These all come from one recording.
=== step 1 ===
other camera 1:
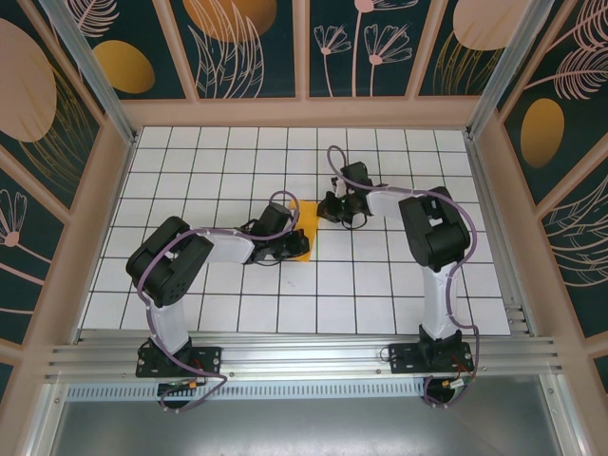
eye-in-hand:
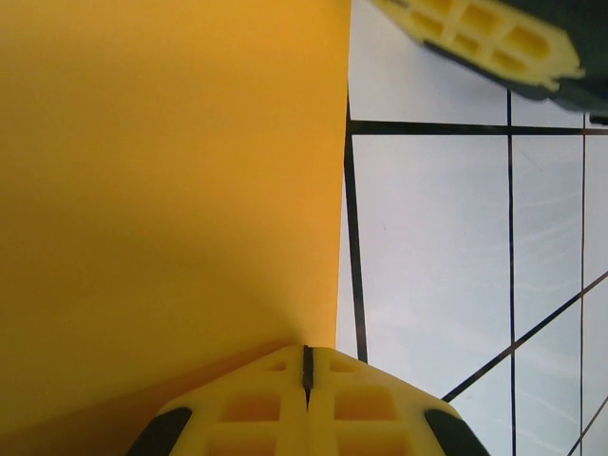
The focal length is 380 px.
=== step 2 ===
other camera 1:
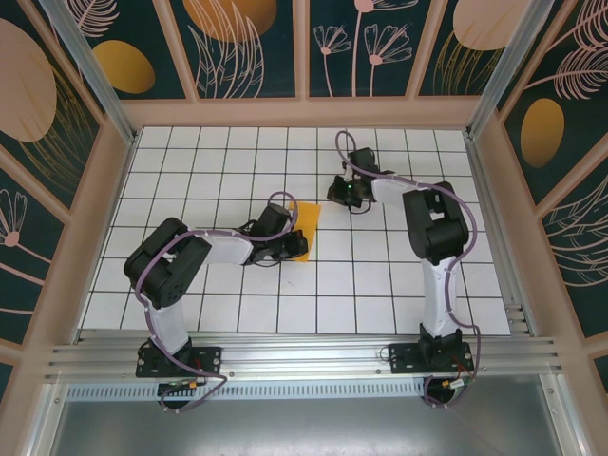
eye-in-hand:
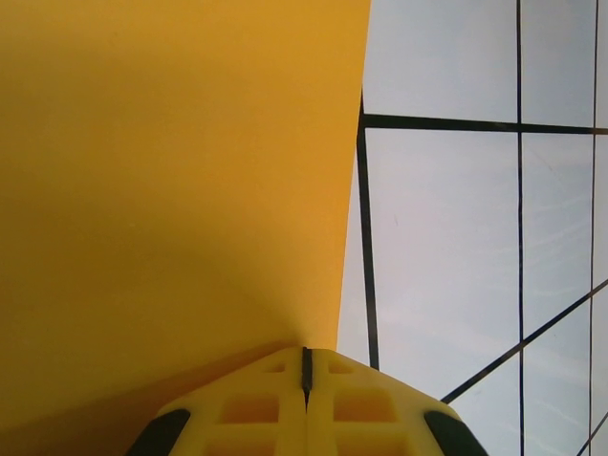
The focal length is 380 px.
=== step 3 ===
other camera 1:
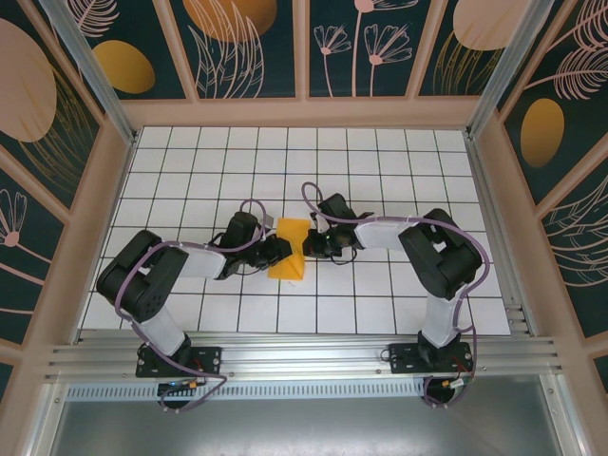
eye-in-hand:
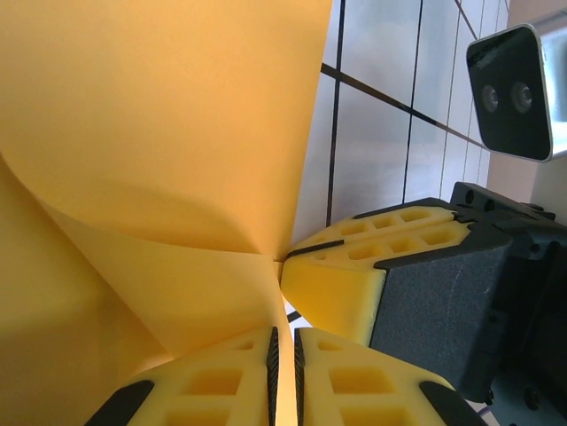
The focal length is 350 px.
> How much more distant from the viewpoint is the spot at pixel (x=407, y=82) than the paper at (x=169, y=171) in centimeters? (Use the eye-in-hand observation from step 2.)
4.7
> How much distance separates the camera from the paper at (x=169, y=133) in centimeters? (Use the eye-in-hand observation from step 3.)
8.8
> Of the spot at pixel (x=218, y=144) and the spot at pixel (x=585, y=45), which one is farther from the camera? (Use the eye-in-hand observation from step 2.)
spot at pixel (x=585, y=45)
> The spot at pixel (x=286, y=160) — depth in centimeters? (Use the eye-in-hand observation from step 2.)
8.7
